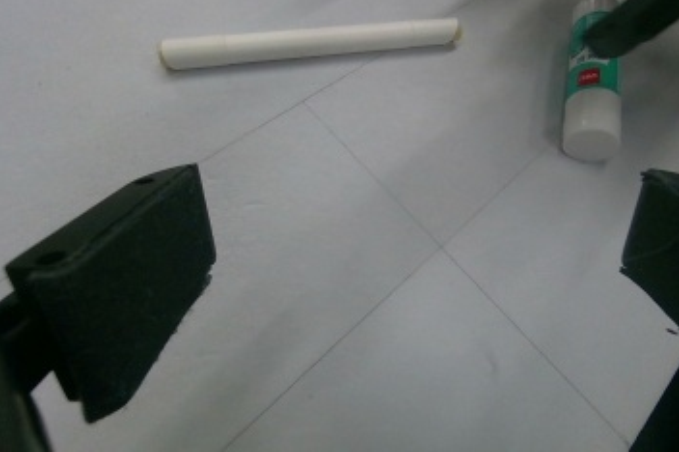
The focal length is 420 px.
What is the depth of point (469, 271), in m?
0.178
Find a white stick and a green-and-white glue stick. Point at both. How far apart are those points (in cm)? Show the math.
White stick: at (309, 41), depth ~ 20.1 cm
Green-and-white glue stick: at (591, 80), depth ~ 20.4 cm
Difference across the image ~ 13.8 cm
Depth difference = 20.4 - 20.1 = 0.3 cm
Total distance = sqrt(difference across the image**2 + depth difference**2) = sqrt(13.8**2 + 0.3**2) = 13.8 cm
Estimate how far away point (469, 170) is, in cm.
19.7
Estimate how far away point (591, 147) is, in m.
0.201
